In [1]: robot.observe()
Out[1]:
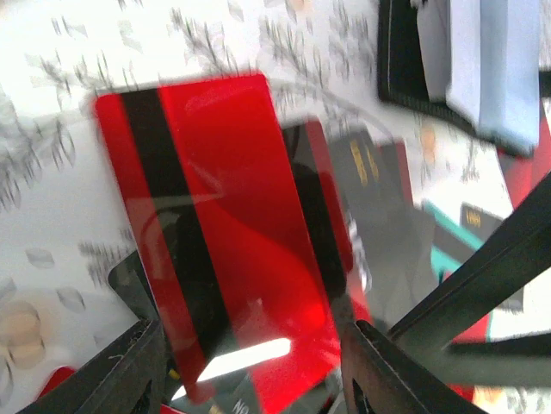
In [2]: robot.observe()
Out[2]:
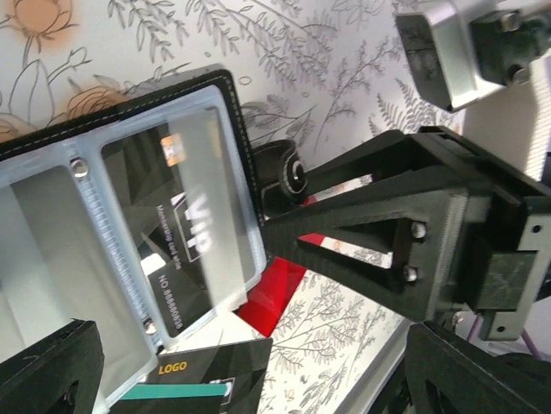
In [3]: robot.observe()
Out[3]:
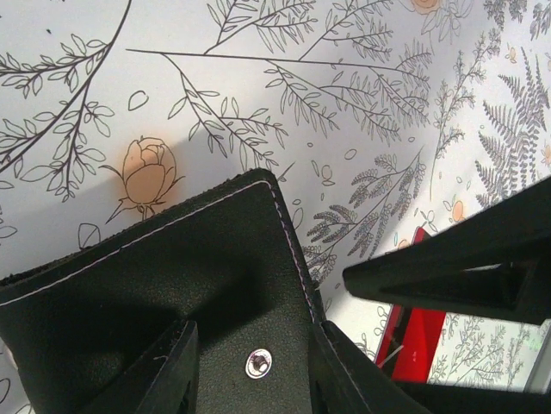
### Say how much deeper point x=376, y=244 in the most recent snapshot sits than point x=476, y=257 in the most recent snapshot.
5.4cm.

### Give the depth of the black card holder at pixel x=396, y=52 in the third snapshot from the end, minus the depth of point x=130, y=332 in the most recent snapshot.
7.5cm.

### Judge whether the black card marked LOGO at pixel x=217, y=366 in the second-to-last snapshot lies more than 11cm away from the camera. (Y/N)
Y.

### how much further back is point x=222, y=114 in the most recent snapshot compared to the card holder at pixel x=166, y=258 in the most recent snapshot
2.9cm.

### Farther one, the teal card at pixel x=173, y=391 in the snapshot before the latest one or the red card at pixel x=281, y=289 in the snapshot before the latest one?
The red card.

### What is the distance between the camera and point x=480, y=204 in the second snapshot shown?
14.1cm.

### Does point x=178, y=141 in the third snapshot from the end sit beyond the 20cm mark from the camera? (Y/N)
N.

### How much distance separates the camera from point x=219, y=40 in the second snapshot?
16.1cm.

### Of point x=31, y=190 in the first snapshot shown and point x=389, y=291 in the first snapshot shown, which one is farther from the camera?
Point x=389, y=291 in the first snapshot shown.

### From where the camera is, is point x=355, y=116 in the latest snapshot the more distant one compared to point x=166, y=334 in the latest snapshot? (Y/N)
Y.

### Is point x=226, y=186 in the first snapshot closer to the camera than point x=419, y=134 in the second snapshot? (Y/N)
Y.

